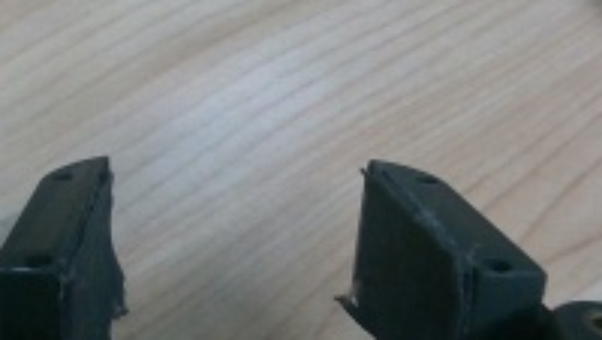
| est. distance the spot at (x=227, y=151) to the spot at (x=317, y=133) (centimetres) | 2.2 |
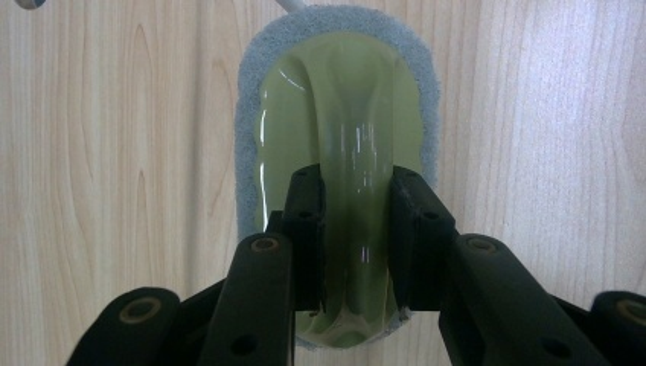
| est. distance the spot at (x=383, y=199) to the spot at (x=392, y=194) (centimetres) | 0.3 |
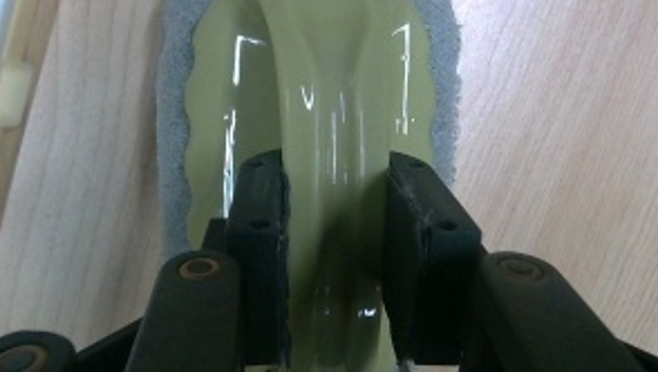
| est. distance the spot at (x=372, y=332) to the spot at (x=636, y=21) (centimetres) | 12.9 |
